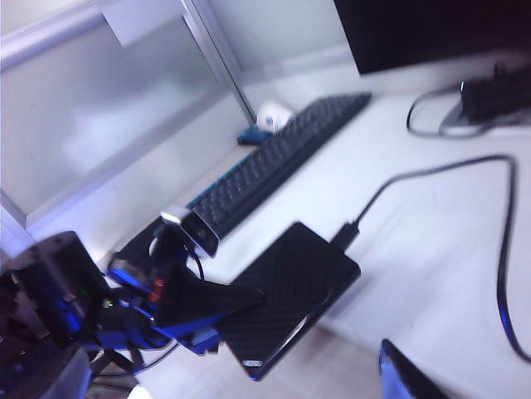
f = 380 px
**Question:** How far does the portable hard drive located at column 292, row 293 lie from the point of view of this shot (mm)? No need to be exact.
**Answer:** 303 mm

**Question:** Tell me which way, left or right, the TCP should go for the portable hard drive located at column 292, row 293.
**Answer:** right

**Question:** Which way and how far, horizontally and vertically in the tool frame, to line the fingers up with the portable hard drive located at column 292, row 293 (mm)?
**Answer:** right 23 mm, then down 141 mm

